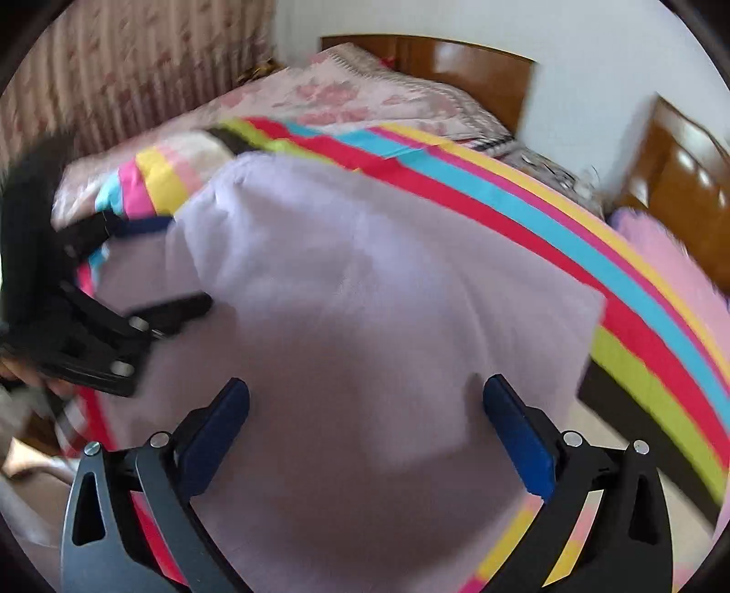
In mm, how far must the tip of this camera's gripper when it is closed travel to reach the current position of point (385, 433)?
30

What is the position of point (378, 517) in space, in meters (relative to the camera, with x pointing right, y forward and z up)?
(0.004, 0.087, -0.085)

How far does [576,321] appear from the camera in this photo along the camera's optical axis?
0.151 meters

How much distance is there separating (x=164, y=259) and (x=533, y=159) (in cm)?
139.9

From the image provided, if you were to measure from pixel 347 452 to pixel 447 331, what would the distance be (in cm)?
7.1

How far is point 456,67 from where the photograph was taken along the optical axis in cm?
105.4

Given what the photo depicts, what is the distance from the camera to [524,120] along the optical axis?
1.049 metres

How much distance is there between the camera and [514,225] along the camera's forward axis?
27.5 centimetres

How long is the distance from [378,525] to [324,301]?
0.348 ft

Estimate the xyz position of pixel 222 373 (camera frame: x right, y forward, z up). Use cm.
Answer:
(-6.9, 12.0, -3.4)

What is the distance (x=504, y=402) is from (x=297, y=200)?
17.0cm

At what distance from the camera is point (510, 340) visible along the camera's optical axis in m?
0.133

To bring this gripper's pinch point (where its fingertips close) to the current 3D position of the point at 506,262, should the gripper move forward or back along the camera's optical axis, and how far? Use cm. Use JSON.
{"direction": "forward", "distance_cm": 4.3}

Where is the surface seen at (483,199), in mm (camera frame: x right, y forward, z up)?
(139, 303, 123)

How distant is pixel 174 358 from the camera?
12.0cm

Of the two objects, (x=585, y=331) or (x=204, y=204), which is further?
(x=204, y=204)

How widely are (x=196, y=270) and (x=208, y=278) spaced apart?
1.2cm

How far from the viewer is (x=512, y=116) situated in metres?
1.073

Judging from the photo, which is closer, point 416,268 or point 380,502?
point 380,502

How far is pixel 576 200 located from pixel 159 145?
1305 mm

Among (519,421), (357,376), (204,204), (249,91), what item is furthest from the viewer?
(249,91)

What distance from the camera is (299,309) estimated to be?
0.137 metres

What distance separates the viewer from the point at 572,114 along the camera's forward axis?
0.850 meters

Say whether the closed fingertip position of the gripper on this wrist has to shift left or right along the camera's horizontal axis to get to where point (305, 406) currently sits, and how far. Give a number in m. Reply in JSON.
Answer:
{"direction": "left", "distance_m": 0.027}

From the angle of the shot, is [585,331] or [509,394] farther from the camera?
[585,331]

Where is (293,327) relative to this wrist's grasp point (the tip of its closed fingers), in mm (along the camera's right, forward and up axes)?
(-37, 3, 24)

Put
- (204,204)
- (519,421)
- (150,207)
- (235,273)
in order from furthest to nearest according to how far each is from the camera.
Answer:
1. (150,207)
2. (204,204)
3. (235,273)
4. (519,421)
